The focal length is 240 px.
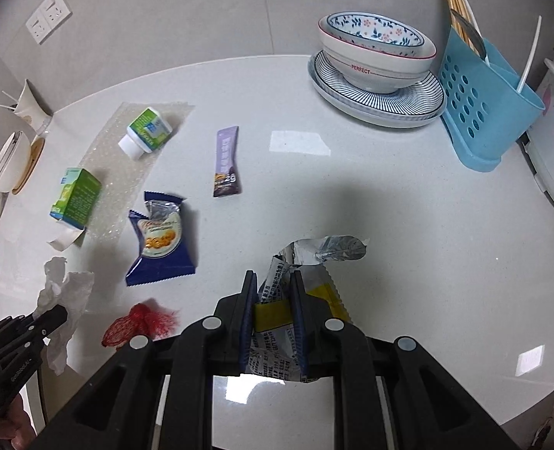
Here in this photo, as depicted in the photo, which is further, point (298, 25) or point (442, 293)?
point (298, 25)

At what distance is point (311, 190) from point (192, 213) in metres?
0.126

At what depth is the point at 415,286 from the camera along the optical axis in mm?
191

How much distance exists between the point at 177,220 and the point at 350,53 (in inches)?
9.63

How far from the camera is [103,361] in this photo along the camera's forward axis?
19.0 cm

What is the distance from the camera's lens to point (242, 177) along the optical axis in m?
0.251

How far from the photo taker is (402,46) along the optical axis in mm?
175

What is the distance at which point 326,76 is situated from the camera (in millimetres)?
261

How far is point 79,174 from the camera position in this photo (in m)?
0.224

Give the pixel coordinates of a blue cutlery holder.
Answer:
[485, 104]

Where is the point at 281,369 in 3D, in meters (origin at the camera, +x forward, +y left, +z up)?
(0.095, -0.002, -0.066)

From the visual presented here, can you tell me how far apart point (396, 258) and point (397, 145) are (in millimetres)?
136

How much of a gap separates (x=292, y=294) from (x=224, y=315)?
3.2 centimetres

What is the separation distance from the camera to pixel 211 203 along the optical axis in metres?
0.243

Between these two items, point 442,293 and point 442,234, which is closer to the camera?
point 442,293

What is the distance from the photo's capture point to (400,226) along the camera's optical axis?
212 millimetres

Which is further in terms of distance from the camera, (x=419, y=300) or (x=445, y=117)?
(x=445, y=117)

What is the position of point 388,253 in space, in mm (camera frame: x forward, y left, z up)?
(205, -104, -27)
